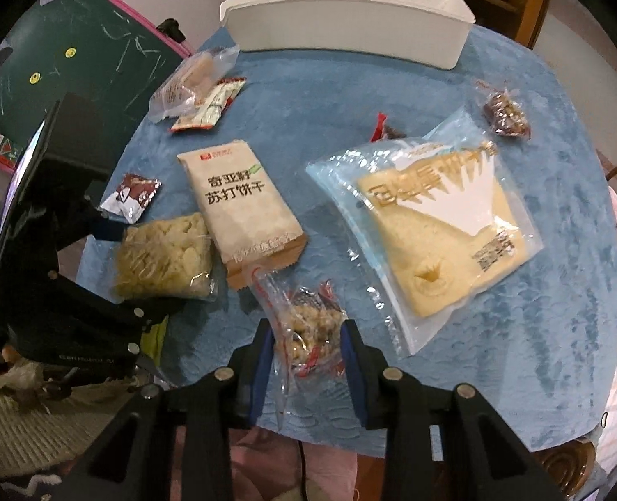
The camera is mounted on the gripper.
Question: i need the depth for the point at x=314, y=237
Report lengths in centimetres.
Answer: The camera is 17.8 cm from the point at x=314, y=237.

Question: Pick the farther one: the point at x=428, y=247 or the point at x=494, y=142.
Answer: The point at x=494, y=142 is the farther one.

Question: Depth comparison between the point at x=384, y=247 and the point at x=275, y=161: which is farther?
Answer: It's the point at x=275, y=161.

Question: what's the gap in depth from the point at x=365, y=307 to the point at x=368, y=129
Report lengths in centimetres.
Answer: That's about 3.8 cm.

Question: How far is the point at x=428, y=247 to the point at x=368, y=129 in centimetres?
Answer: Looks like 12.5 cm.

